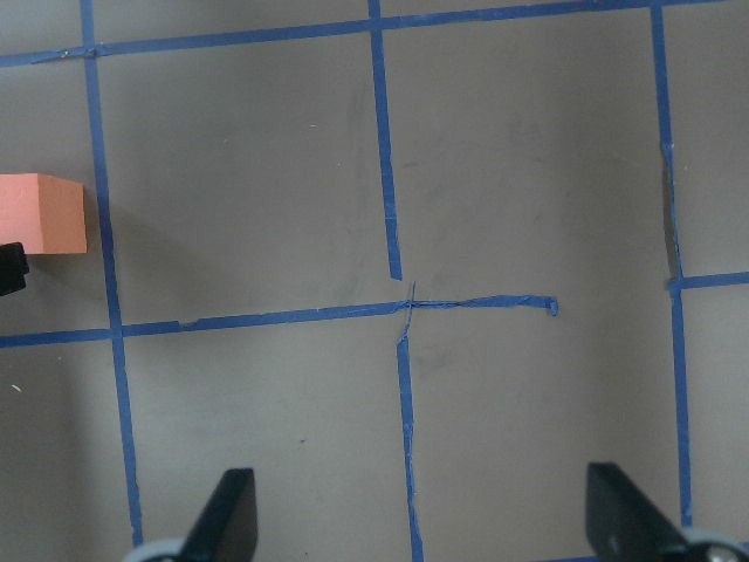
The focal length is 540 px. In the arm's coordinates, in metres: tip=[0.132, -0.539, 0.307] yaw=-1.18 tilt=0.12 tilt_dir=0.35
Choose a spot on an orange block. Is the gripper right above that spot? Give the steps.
Orange block: at (40, 205)
Spot straight below the gripper: (393, 356)
Gap right in the picture ~ -0.260 m
Gap up in the picture ~ 0.125 m
Picture right, in the arm's axes = (cos(yaw), sin(yaw)) = (cos(-1.18), sin(-1.18)) = (0.381, -0.925)
Picture up, in the arm's axes = (-sin(yaw), cos(yaw)) = (0.925, 0.381)
Move = gap right * picture right + gap up * picture up = -0.260 * (0.381, -0.925) + 0.125 * (0.925, 0.381) = (0.017, 0.288) m
Goal = tip + move = (0.132, -0.539) + (0.017, 0.288) = (0.149, -0.251) m
Distance to move = sqrt(0.017**2 + 0.288**2) = 0.289 m
Lined up (within 0.02 m)? 0.289 >= 0.02, so no
